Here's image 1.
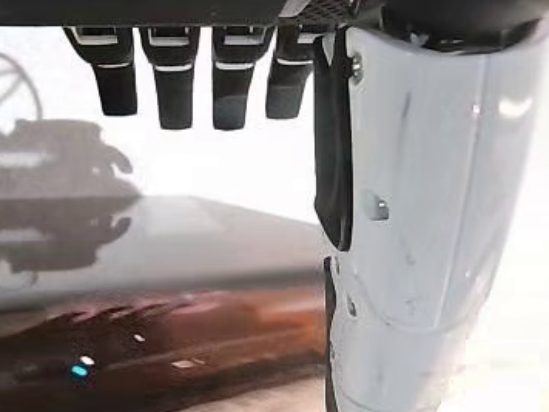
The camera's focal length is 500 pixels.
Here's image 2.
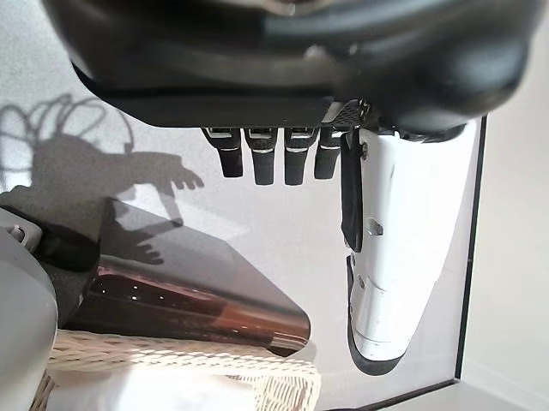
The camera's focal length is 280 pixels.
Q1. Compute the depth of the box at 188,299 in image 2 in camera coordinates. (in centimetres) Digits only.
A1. 26.4

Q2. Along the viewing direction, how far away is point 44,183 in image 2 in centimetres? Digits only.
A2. 46.1

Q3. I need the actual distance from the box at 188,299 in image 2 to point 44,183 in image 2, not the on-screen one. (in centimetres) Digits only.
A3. 38.4

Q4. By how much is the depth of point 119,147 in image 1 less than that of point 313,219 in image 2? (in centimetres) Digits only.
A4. 25.2

